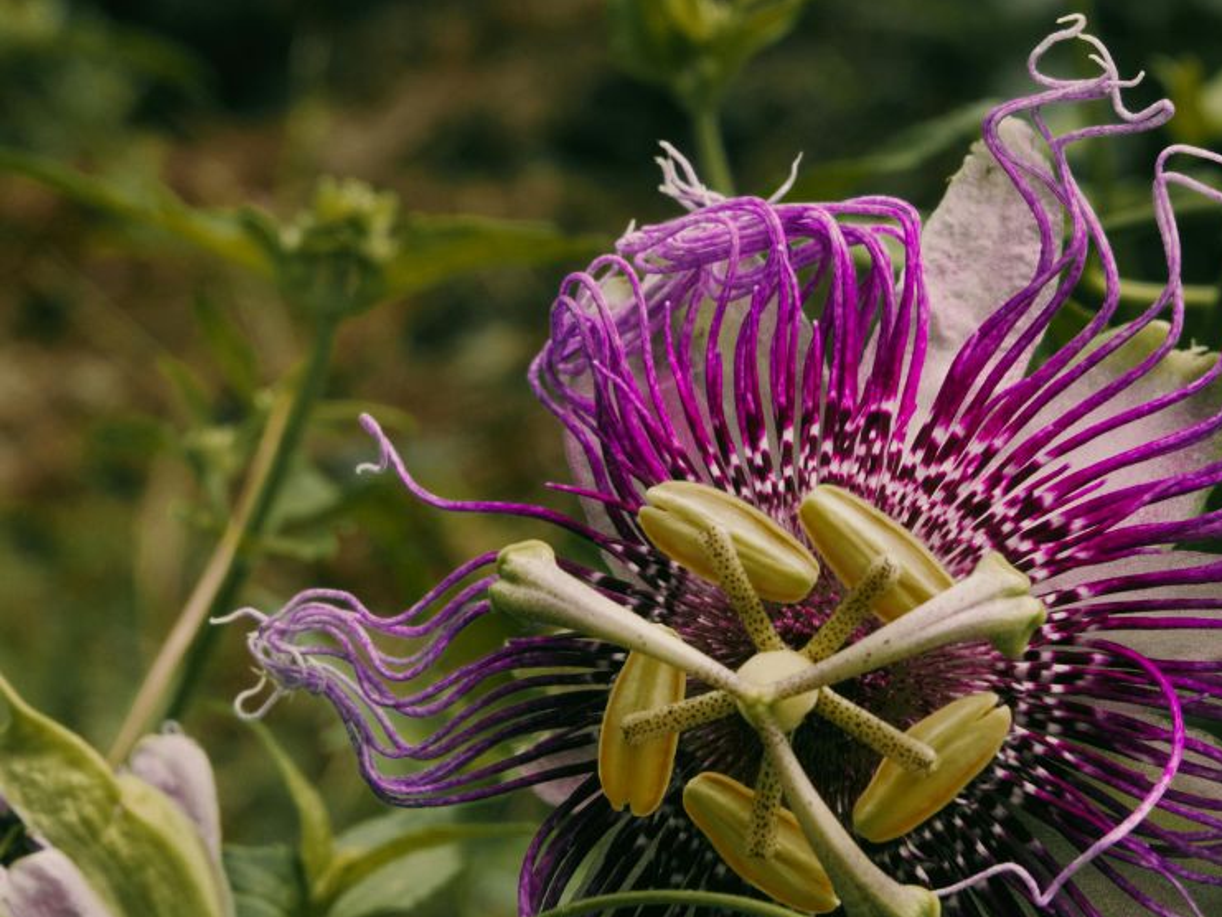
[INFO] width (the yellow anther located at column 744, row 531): 0.5 cm
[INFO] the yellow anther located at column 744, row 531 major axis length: 1.1 cm
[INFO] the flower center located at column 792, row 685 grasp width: 2.7 cm
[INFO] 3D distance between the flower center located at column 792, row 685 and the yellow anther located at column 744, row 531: 1.3 cm
